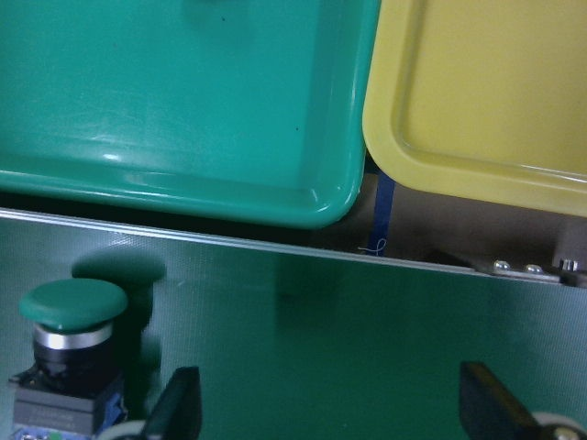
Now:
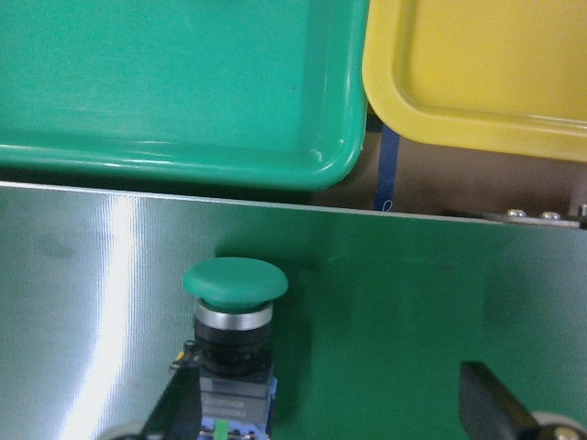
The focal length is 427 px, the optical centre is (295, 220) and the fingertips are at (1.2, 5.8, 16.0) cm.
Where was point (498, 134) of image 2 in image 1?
[492, 185]
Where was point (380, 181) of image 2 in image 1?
[375, 220]
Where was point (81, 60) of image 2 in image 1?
[94, 92]
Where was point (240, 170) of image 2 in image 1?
[241, 207]
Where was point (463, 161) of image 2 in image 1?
[456, 206]
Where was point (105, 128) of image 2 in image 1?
[114, 158]
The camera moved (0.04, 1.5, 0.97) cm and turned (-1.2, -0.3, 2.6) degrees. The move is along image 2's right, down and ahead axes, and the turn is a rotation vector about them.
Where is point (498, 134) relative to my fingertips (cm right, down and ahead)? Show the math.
Same point in image 1: (492, 185)
Lens distortion: small
Without the rotation = (492, 185) rotated by (1.2, 0.3, -2.6) degrees = (493, 167)
Disparity in y = 167 - 134 = 33 px
Pixels from centre = 167 - 220 = -53 px
Depth = (focal length · move down - pixels from centre · move ahead) / disparity = (427 · 1.5 - (-53) · 0.97) / 33 = (640.5 - (-51.41)) / 33 = 691.91 / 33 = 21.0 cm
Right of the camera = (x - centre x) · depth / focal length = (498 - 295) · 21.0 / 427 = 10.0 cm
Down from the camera = (y - centre y) · depth / focal length = (134 - 220) · 21.0 / 427 = -4.2 cm
Offset = (right, down, depth) - fingertips = (10.0, -4.2, 21.0) - (1.2, 5.8, 16.0) = (8.8, -10.0, 5.0) cm
Between the fingers? no
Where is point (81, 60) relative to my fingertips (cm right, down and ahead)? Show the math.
Same point in image 1: (94, 92)
Lens distortion: small
Without the rotation = (94, 92) rotated by (1.2, 0.3, -2.6) degrees = (90, 92)
Disparity in y = 92 - 60 = 32 px
Pixels from centre = 92 - 220 = -128 px
Depth = (focal length · move down - pixels from centre · move ahead) / disparity = (427 · 1.5 - (-128) · 0.97) / 32 = (640.5 - (-124.16)) / 32 = 764.66 / 32 = 23.9 cm
Right of the camera = (x - centre x) · depth / focal length = (81 - 295) · 23.9 / 427 = -12.0 cm
Down from the camera = (y - centre y) · depth / focal length = (60 - 220) · 23.9 / 427 = -9.0 cm
Offset = (right, down, depth) - fingertips = (-12.0, -9.0, 23.9) - (1.2, 5.8, 16.0) = (-13.2, -14.8, 7.9) cm
Between the fingers? no
